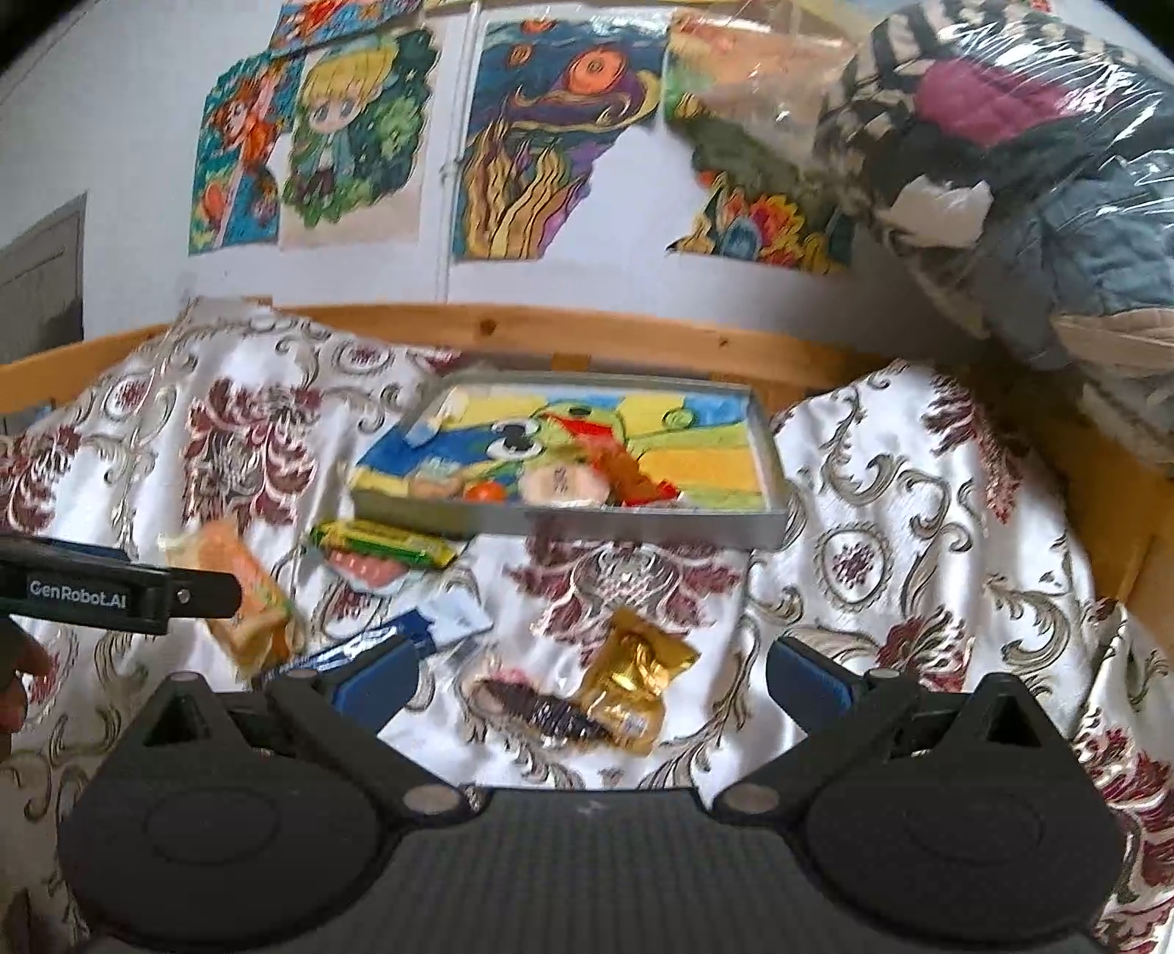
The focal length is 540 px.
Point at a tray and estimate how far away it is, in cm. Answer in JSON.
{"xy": [715, 432], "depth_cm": 54.6}
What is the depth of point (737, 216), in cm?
59.7
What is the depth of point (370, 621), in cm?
34.3
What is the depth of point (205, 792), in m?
0.046
